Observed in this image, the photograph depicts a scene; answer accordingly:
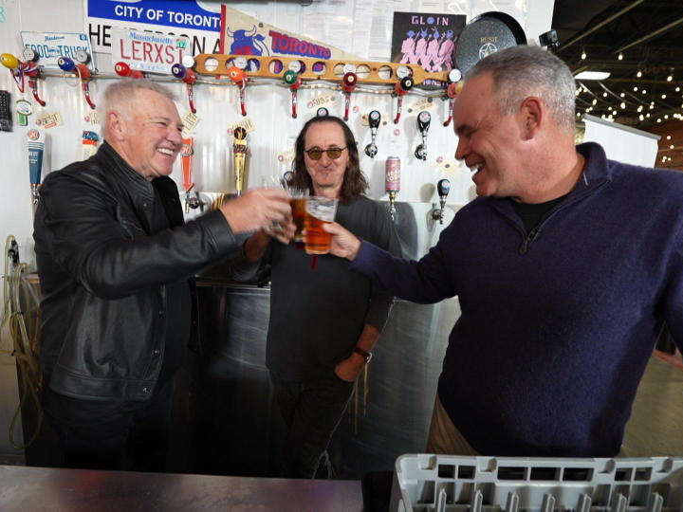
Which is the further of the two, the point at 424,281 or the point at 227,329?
the point at 227,329

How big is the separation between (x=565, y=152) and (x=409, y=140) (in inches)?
65.1

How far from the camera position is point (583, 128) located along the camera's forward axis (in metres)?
2.65

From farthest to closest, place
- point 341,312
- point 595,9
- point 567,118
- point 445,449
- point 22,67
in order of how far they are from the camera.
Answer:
point 595,9 → point 22,67 → point 341,312 → point 445,449 → point 567,118

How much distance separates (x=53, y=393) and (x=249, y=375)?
126 cm

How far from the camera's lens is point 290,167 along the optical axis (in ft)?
8.75

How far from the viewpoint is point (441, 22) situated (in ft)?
8.42

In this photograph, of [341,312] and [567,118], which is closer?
[567,118]

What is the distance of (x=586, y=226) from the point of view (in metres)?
1.07

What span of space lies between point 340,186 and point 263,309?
39.2 inches

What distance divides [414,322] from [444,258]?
1.21 meters

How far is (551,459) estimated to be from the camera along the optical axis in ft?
2.17

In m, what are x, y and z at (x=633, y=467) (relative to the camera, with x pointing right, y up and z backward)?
(0.49, -0.36, -0.69)

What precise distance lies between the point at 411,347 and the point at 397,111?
1520mm

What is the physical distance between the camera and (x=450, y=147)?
2.71 metres

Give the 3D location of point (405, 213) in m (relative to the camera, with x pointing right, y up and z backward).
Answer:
(0.39, 0.26, -2.50)

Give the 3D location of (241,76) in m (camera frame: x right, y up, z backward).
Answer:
(-0.61, 1.09, -2.43)

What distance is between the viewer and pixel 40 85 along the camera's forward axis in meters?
2.53

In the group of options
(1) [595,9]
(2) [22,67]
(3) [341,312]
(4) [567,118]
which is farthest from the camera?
(1) [595,9]

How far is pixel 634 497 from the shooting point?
709mm

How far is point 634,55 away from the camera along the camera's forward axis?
767cm

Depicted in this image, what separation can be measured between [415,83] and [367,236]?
47.2 inches

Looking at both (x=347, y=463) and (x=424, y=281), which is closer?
(x=424, y=281)
